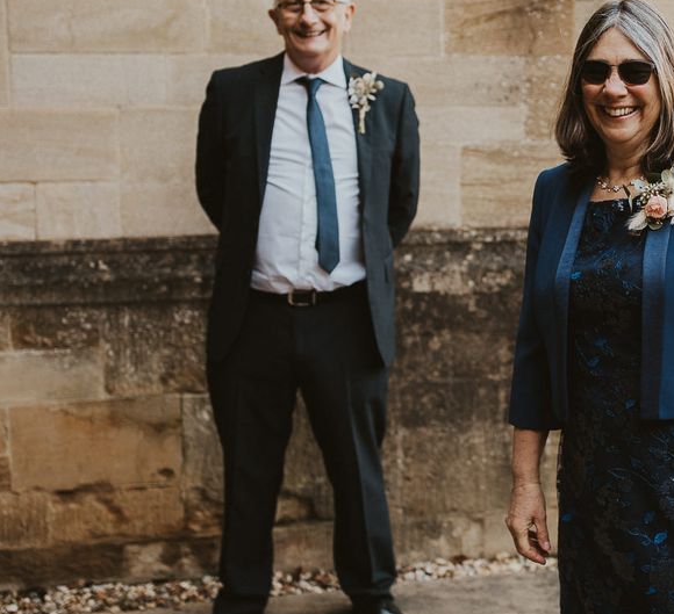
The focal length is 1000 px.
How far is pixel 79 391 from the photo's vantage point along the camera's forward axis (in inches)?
143

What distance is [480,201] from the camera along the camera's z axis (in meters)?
3.92

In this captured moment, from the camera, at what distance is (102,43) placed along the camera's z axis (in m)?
3.54

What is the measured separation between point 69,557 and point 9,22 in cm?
197

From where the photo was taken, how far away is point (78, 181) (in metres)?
3.59

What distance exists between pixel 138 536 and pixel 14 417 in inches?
25.8

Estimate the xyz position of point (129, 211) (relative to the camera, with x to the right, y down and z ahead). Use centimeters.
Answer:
(-76, -35, 363)

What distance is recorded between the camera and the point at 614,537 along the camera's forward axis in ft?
6.76

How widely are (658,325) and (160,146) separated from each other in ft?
7.19

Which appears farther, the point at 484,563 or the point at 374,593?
the point at 484,563

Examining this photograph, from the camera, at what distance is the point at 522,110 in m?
3.91

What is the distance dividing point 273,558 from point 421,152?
1.63 m

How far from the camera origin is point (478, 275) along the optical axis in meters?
3.90

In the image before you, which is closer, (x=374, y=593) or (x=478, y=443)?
(x=374, y=593)

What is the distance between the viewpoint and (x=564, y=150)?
2.18 metres

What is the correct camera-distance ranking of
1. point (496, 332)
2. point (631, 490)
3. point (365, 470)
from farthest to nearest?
point (496, 332)
point (365, 470)
point (631, 490)

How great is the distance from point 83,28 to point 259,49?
2.08ft

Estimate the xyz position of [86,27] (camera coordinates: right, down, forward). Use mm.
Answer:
(-890, -996, 3522)

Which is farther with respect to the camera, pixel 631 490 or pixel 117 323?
pixel 117 323

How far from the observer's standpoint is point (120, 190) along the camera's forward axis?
3620mm

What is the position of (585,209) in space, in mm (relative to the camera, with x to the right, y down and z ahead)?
(524, -206, 2130)

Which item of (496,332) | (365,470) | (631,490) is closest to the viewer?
(631,490)

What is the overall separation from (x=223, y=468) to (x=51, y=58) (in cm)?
159
